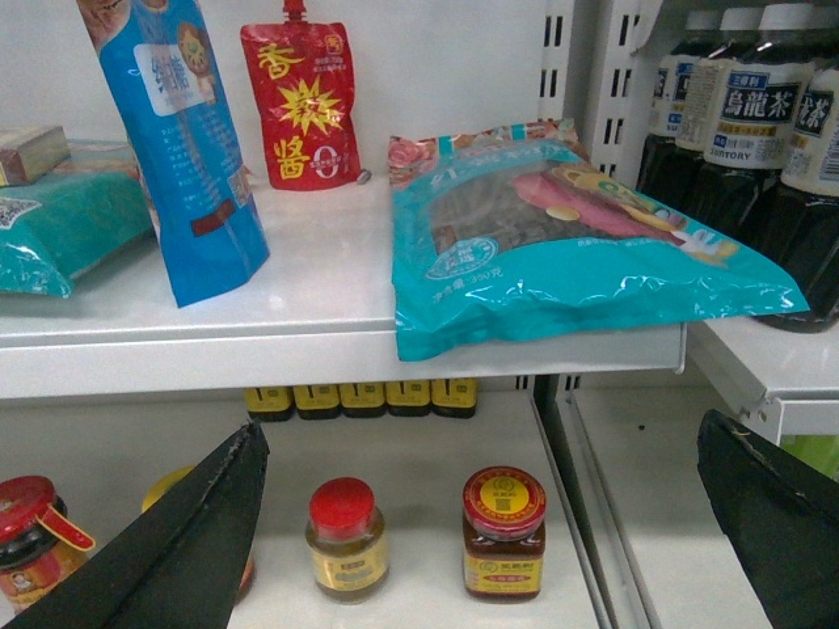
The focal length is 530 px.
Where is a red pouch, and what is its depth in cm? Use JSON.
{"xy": [298, 58], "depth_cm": 49.0}
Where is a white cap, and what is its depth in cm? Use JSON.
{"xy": [747, 22], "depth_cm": 42.5}
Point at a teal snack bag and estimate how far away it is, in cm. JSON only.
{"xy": [152, 46], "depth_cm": 26.7}
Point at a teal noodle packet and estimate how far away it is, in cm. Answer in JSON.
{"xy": [522, 245], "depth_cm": 29.2}
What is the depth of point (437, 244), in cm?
34.1
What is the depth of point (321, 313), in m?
0.303
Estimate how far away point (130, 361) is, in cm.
29.0
